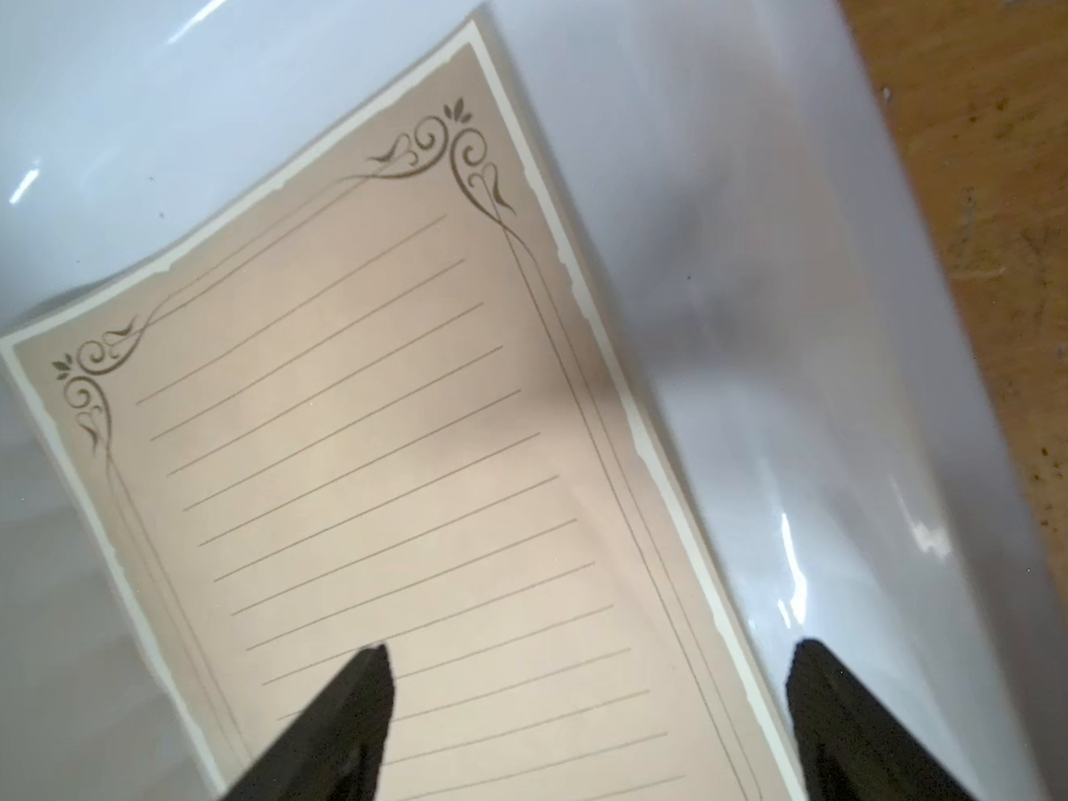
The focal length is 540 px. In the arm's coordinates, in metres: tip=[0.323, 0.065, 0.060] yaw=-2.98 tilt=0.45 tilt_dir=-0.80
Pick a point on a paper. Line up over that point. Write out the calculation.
Paper: pixel (344, 426)
Where the gripper would land: (627, 556)
Error right in the image: about -0.084 m
Error up in the image: about 0.028 m
Image right, in the arm's axes = (cos(yaw), sin(yaw)) = (cos(-2.98), sin(-2.98)) = (-0.987, -0.161)
Image up, in the arm's axes = (-sin(yaw), cos(yaw)) = (0.161, -0.987)
Move = error right * image right + error up * image up = -0.084 * (-0.987, -0.161) + 0.028 * (0.161, -0.987) = (0.087, -0.014) m
Target = tip + move = (0.323, 0.065) + (0.087, -0.014) = (0.410, 0.051) m
Distance to move = sqrt(0.087^2 + (-0.014)^2) = 0.088 m
Lined up before moving (within 0.02 m)? 0.088 >= 0.02, so no
